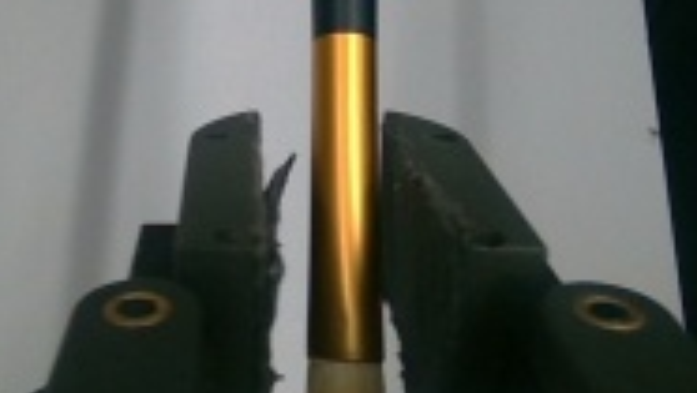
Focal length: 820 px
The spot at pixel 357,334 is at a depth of 9.6 cm.
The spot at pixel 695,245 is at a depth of 29.6 cm.
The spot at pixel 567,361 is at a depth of 6.9 cm.
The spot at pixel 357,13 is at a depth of 9.8 cm.
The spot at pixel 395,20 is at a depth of 21.7 cm.
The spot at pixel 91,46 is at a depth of 20.2 cm.
